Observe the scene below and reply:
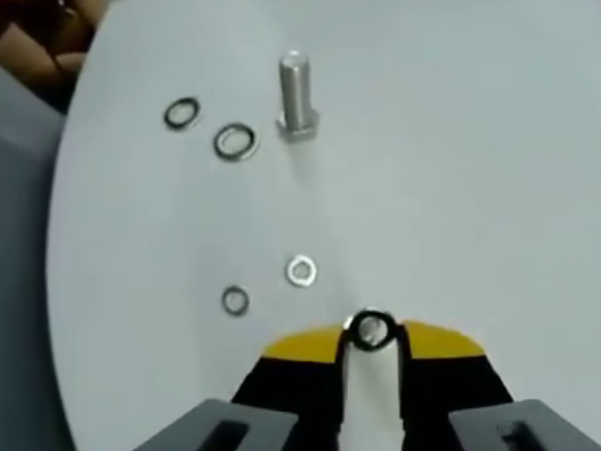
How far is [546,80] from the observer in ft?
0.86

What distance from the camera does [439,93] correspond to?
0.26 m

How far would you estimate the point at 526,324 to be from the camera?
178mm

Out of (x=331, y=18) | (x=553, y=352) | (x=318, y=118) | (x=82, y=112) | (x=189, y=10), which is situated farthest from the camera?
(x=189, y=10)

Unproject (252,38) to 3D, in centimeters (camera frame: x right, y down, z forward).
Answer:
(-5.6, -18.7, 30.1)

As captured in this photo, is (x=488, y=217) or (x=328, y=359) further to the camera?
(x=488, y=217)

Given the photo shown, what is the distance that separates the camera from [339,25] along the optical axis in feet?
0.99

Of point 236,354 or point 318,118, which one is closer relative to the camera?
point 236,354

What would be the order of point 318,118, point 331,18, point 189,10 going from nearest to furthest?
point 318,118 → point 331,18 → point 189,10

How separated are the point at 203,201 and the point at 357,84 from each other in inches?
6.36

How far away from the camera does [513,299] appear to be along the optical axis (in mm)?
186

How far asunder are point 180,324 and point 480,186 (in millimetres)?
231

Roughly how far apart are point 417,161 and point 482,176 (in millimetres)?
52

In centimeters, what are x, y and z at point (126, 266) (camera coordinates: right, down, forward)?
(-12.5, 3.2, 21.6)

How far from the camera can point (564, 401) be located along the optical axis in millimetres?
152

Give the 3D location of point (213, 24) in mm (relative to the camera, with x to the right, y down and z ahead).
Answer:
(-108, -219, 318)

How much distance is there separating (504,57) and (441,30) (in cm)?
7.7

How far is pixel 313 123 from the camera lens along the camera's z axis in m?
0.24

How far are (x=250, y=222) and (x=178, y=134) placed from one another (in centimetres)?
10.4

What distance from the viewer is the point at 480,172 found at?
22.5 cm

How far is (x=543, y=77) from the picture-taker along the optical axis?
10.38 inches

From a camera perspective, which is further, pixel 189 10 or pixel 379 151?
pixel 189 10

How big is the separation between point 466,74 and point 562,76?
141 mm
